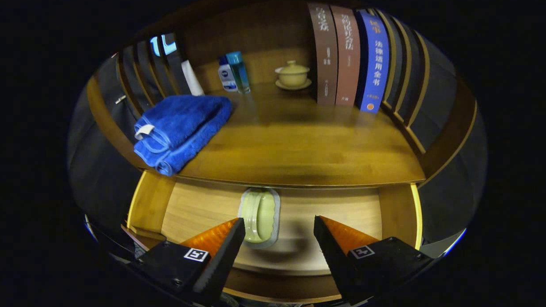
From the viewpoint of this photo, the spot at pixel (394, 167) is 144 mm away.
From the viewpoint of this photo, the countertop seen at (293, 145) is 199 mm away.
From the viewpoint of this photo, the saucer seen at (293, 87) is 301 mm away.
From the viewpoint of this photo, the folded blue towel seen at (180, 129) is 189 mm away.
From the viewpoint of this photo, the wooden drawer seen at (196, 207) is 271 mm away.
